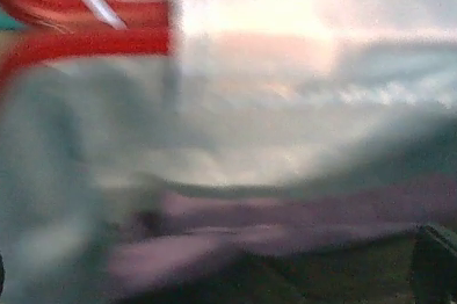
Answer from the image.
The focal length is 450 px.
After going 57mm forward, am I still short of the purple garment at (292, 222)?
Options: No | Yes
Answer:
Yes
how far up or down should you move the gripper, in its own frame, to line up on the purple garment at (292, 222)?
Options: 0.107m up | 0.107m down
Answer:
0.107m down
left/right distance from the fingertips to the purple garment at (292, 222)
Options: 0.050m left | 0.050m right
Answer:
0.050m right
